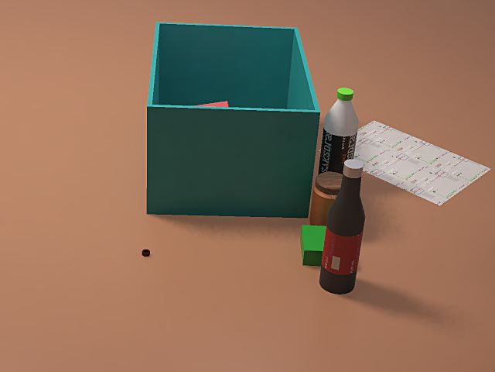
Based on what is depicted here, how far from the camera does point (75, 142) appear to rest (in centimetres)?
185.3

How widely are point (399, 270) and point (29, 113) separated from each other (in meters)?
0.904

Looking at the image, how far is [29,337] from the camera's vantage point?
1.331 m

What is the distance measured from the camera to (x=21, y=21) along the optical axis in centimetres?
240.8

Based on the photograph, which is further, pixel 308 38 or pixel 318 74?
pixel 308 38

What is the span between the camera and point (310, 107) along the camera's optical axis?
5.280 feet

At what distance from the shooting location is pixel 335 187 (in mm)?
1567

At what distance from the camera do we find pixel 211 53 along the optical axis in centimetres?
189.9

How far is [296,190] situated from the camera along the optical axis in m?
1.626

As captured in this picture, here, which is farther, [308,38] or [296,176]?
[308,38]

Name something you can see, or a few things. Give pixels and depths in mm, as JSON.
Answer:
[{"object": "bottle", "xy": [343, 233], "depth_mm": 1406}]

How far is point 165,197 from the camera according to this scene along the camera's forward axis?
162.0 centimetres

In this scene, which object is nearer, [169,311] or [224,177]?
[169,311]

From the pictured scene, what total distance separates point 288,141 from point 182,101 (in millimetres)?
451

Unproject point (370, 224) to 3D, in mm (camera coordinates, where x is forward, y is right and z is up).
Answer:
(1655, 230, -71)

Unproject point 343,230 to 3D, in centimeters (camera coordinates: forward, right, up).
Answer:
(140.3, 15.1, -7.0)

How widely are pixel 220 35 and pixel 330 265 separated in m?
0.652

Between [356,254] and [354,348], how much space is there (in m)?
0.160
